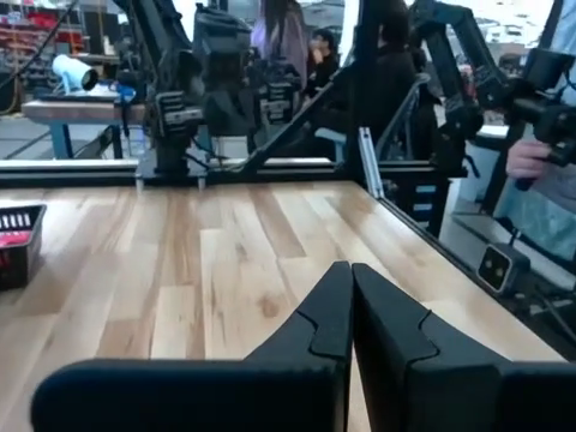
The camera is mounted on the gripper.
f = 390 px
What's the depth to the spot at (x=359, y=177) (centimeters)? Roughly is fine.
About 75 centimeters.
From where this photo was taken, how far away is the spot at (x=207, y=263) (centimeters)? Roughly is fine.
About 45 centimeters.
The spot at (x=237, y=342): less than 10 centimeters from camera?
No.
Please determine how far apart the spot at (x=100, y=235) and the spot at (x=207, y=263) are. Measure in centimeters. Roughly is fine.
I'd say 16 centimeters.
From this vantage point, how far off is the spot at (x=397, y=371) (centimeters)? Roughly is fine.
Estimated at 6 centimeters.
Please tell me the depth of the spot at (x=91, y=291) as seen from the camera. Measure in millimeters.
Somewhere near 396 millimeters.
